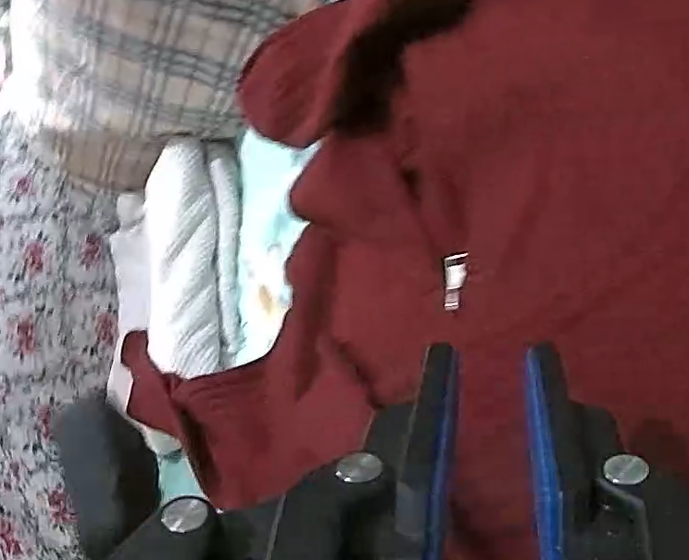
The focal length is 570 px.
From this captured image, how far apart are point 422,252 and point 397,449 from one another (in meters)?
0.194

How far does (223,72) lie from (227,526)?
51.1 cm

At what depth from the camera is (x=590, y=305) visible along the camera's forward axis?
0.573 ft

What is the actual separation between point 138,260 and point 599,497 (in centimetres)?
78.3

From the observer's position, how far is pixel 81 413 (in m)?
0.210

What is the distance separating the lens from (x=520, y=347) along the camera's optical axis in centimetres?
20.0

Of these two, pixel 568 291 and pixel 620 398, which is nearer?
pixel 620 398

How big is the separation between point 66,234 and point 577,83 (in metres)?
0.773

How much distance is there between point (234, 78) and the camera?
1.728 ft

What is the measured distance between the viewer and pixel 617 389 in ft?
0.510

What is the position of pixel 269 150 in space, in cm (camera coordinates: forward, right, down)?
(52.9, -7.3, -11.9)

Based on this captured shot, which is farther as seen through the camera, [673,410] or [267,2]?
[267,2]

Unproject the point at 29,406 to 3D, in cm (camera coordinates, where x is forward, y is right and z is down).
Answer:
(64.7, -41.9, 17.0)

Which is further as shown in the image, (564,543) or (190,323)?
(190,323)

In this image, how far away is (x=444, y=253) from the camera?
0.265 meters

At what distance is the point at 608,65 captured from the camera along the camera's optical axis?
176 millimetres

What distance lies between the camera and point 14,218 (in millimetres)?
732

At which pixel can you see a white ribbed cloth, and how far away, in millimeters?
[190, 244], 614 millimeters
